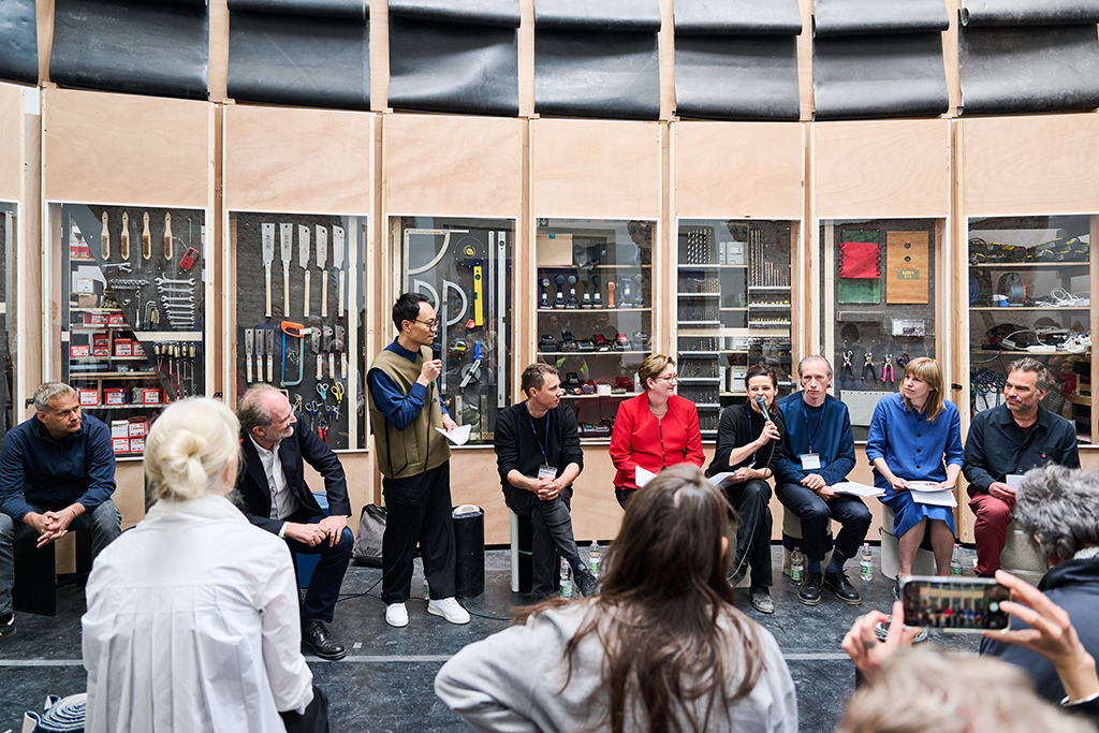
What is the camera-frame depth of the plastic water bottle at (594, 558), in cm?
463.1
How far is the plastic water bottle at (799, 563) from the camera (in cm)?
452.3
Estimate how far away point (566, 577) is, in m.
4.268
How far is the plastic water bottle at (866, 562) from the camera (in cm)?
454.7
